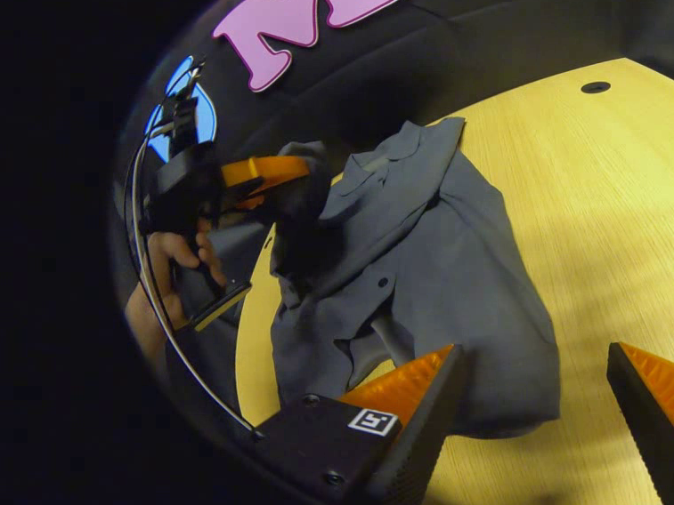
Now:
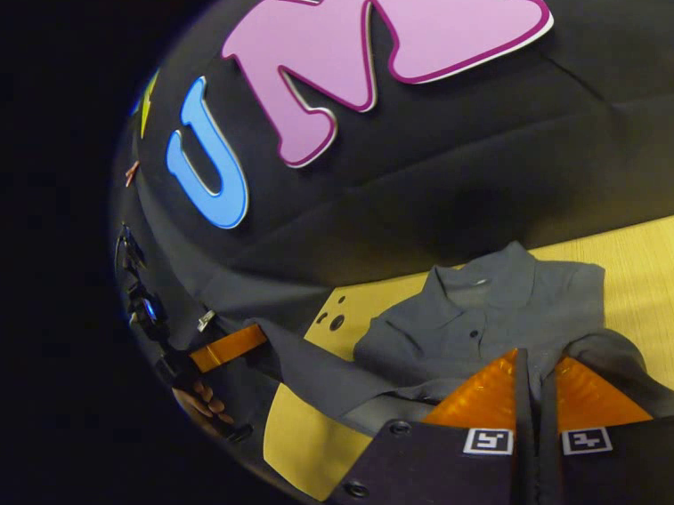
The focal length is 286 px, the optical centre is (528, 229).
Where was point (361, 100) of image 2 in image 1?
[309, 40]
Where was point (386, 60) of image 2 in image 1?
[325, 19]
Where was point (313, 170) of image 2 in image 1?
[270, 91]
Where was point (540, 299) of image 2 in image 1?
[421, 146]
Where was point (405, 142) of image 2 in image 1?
[333, 60]
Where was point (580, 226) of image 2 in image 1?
[447, 102]
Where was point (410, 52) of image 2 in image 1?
[338, 13]
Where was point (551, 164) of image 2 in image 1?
[417, 58]
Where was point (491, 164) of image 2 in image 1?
[382, 65]
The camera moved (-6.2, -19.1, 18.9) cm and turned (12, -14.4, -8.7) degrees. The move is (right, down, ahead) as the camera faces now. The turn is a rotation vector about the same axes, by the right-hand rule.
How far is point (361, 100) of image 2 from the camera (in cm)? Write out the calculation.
In image 1: (309, 40)
Lens distortion: too large to triangulate
Depth by eye ≈ 22.1 cm
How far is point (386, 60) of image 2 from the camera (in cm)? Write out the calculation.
In image 1: (325, 19)
Lens distortion: too large to triangulate
Depth by eye ≈ 19.5 cm
